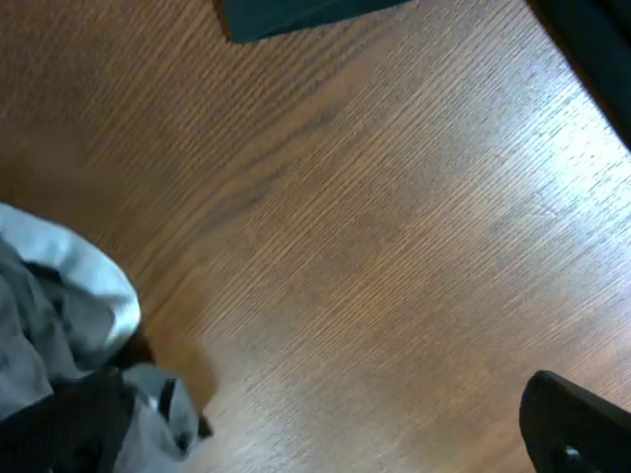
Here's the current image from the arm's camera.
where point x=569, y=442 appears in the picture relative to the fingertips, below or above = Below
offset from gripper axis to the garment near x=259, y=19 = Left by 27 mm and up by 79 mm
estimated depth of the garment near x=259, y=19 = 170 mm
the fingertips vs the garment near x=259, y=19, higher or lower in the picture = Lower
